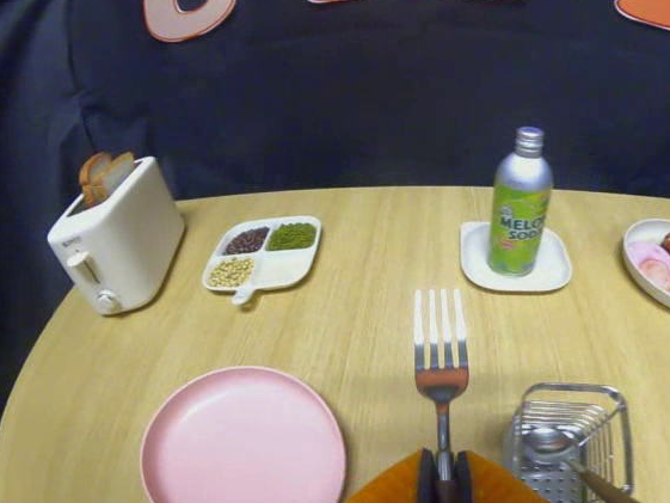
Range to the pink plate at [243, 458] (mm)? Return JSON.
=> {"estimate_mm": 306}
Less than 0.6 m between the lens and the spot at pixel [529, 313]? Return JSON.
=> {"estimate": true}
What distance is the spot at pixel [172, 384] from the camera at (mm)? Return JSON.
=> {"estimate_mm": 403}
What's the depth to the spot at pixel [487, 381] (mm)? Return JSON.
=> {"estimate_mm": 325}
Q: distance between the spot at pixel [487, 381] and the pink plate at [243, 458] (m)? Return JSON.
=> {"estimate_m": 0.247}
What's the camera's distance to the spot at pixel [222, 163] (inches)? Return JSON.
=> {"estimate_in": 33.7}
